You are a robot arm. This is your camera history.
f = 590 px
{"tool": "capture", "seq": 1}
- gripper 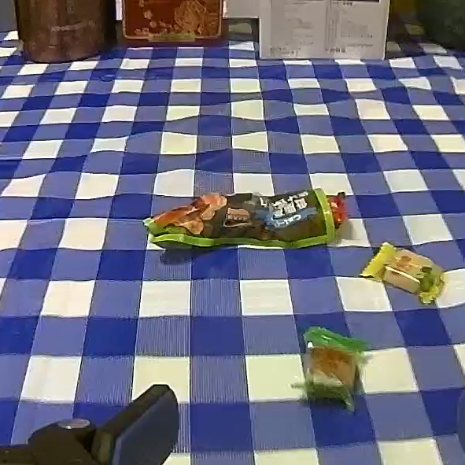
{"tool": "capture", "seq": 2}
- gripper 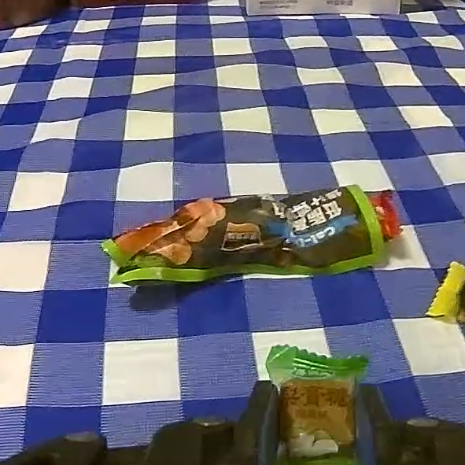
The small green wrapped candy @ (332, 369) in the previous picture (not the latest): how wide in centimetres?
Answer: Roughly 3 cm
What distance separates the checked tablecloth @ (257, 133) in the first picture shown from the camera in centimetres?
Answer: Roughly 45 cm
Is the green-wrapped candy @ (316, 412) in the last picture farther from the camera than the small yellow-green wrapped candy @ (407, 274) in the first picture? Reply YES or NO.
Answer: NO
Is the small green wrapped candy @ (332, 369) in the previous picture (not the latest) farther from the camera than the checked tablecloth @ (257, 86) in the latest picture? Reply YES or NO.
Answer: NO
